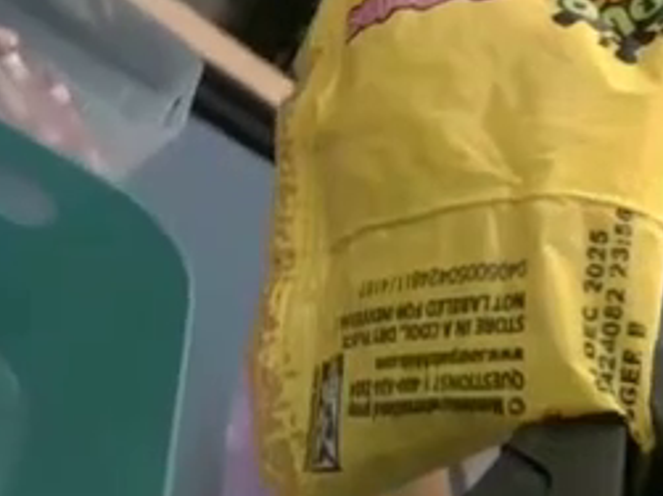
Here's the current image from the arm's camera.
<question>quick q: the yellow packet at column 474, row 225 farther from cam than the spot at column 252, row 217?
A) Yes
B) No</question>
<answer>B</answer>
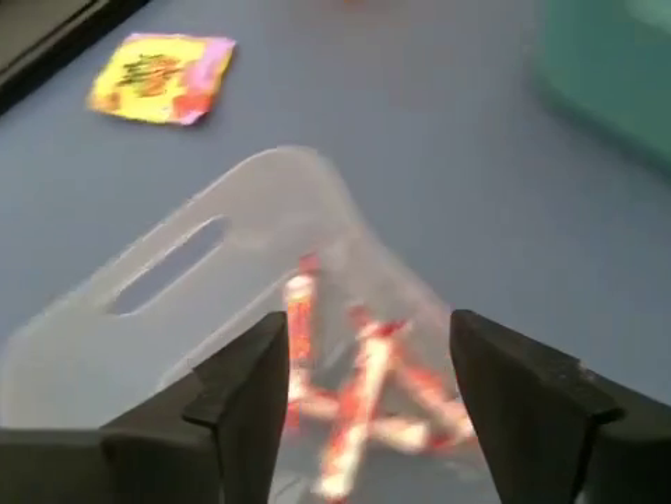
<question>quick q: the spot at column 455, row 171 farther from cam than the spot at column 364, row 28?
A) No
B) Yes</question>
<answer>A</answer>
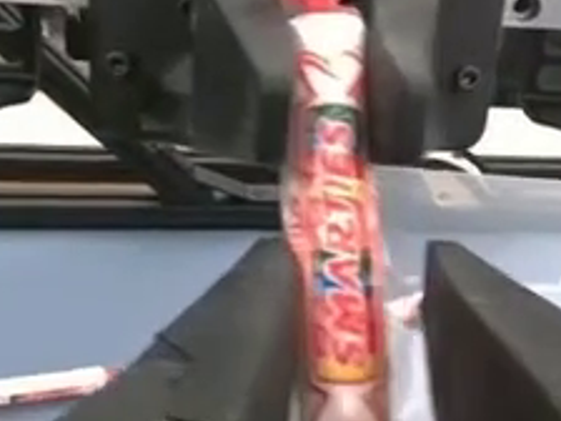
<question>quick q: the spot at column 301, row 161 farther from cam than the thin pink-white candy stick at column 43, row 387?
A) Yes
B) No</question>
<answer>B</answer>
